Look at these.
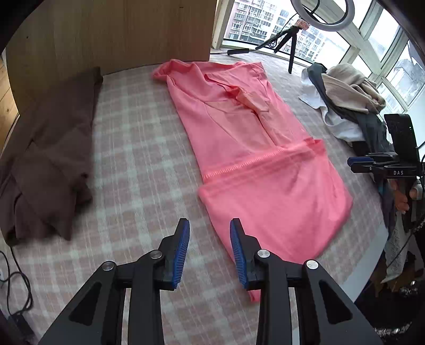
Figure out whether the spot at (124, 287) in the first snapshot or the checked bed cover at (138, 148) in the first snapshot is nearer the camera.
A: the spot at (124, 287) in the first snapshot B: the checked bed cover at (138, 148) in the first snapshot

A

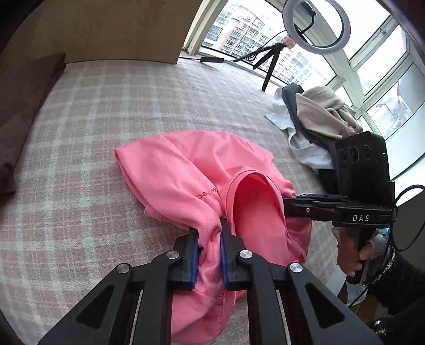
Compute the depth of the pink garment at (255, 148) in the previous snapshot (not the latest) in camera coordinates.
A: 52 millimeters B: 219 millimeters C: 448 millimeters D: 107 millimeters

B

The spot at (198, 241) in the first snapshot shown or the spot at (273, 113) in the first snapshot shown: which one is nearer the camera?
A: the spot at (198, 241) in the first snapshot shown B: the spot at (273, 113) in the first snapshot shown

A

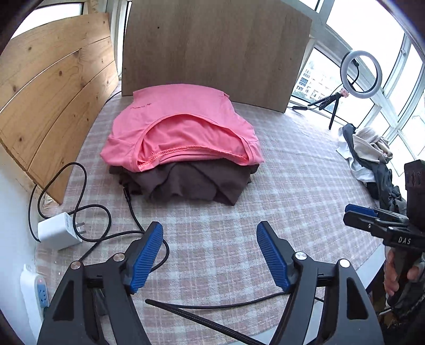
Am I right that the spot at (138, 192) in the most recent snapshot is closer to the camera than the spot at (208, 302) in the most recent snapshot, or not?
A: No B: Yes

A

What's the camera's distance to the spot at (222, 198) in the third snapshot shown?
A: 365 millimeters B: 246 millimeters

B

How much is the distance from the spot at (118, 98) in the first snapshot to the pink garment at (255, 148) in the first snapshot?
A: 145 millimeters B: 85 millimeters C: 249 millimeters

C

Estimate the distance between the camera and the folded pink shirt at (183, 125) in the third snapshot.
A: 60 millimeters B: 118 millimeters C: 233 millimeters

C

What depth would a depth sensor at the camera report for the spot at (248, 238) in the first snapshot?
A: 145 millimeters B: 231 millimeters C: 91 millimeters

C

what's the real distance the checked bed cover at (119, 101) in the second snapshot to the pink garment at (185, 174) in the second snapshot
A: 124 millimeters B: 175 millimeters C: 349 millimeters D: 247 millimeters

B

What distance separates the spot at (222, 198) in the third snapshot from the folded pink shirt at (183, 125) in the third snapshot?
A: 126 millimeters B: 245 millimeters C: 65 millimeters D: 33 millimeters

A

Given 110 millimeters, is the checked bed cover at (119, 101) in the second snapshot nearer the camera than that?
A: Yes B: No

B

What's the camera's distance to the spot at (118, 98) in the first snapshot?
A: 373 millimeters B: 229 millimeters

B

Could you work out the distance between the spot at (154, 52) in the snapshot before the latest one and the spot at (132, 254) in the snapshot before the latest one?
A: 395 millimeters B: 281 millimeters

A

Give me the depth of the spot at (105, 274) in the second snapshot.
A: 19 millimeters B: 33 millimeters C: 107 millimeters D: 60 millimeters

C

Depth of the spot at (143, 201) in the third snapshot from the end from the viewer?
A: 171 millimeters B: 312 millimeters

A

